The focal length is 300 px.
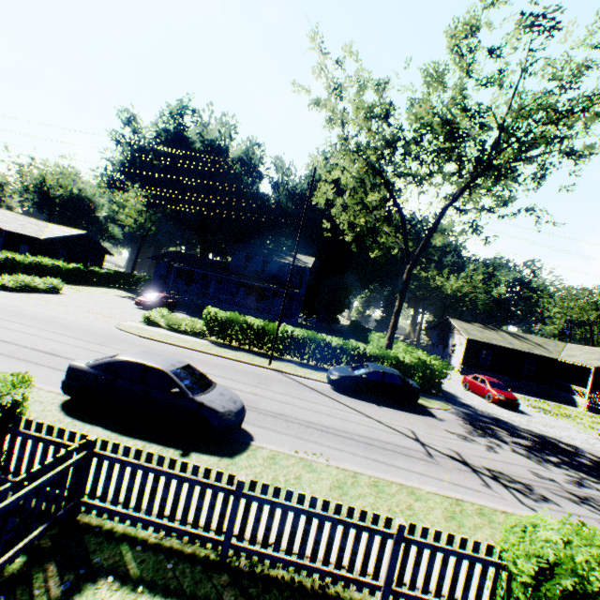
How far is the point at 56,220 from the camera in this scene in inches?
2611

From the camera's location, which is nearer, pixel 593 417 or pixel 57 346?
pixel 57 346

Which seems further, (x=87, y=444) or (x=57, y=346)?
(x=57, y=346)

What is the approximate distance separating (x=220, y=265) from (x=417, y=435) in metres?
36.5

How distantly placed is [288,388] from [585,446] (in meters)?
16.5

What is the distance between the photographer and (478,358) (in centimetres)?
3509

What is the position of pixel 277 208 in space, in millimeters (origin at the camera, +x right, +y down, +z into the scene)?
(-4850, -19300, 63344)

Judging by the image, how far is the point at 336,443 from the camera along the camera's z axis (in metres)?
9.62

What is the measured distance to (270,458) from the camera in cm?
765

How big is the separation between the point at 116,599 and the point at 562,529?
643 cm

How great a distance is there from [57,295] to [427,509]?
29959 mm

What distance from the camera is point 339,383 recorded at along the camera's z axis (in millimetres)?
15719

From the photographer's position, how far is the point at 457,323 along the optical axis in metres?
38.0

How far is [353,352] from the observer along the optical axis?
20484 mm

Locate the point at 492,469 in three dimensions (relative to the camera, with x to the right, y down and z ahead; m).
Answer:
(6.73, 5.91, 10.48)

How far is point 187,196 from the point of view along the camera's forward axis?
50.0 m

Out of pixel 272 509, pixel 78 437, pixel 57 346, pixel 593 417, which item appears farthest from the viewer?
pixel 593 417

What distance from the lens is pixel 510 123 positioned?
16.2 m

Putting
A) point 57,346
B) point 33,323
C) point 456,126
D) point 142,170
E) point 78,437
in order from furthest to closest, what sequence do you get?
point 142,170 → point 456,126 → point 33,323 → point 57,346 → point 78,437

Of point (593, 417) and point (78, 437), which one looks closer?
point (78, 437)

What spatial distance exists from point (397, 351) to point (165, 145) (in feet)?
161

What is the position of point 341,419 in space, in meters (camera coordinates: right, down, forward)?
(1.65, 4.73, 11.86)

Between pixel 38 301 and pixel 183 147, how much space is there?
1418 inches
